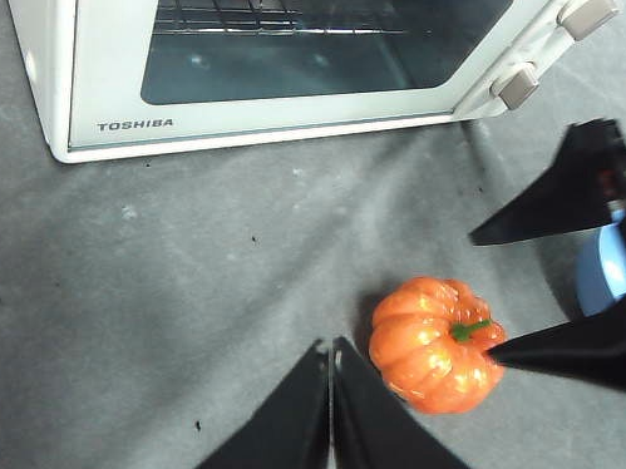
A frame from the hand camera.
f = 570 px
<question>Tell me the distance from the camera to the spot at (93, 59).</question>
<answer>It's 267 millimetres away.</answer>
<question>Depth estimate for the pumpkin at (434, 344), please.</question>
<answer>Close to 332 millimetres.</answer>
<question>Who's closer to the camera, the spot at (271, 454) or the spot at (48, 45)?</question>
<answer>The nearer one is the spot at (271, 454).</answer>
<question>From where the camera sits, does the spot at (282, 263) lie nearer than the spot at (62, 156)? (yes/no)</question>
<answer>no</answer>
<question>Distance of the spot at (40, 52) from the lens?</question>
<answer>Roughly 286 millimetres from the viewpoint.</answer>
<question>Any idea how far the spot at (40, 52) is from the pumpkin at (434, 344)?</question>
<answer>approx 261 millimetres</answer>
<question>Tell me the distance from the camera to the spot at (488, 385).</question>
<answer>The depth is 339 millimetres.</answer>
